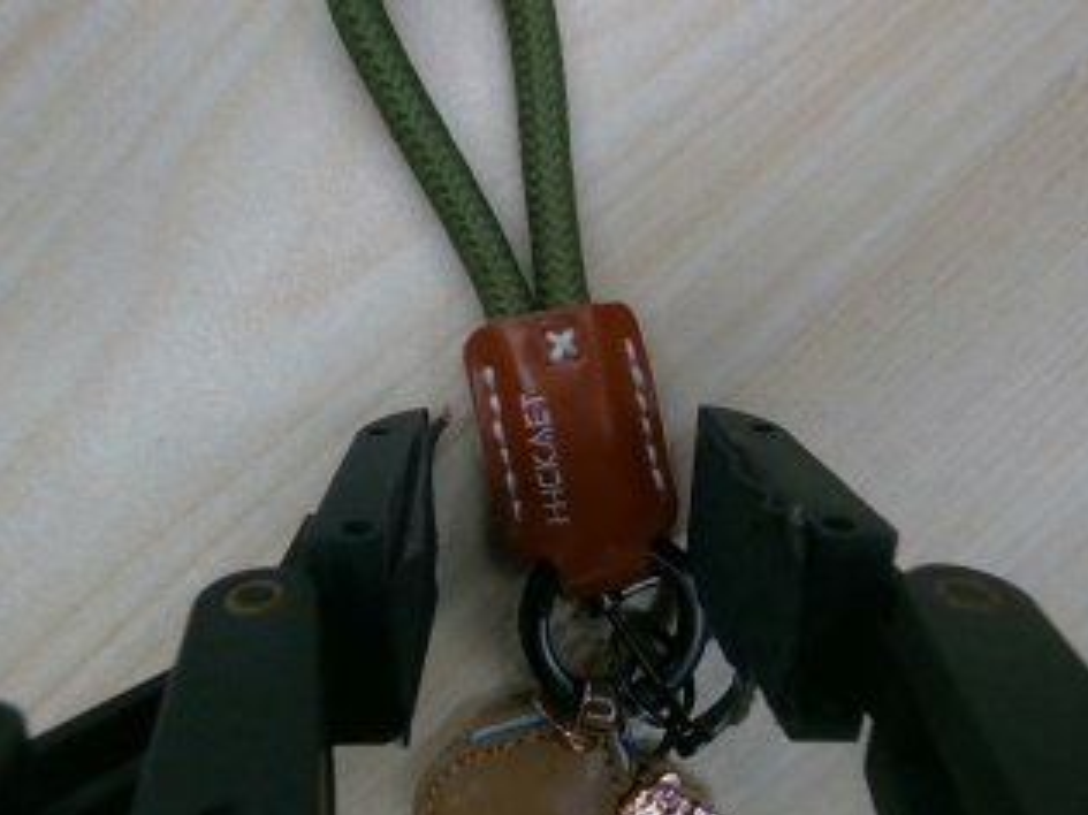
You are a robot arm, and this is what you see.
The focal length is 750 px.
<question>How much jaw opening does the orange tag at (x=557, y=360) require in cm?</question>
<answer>2.3 centimetres</answer>
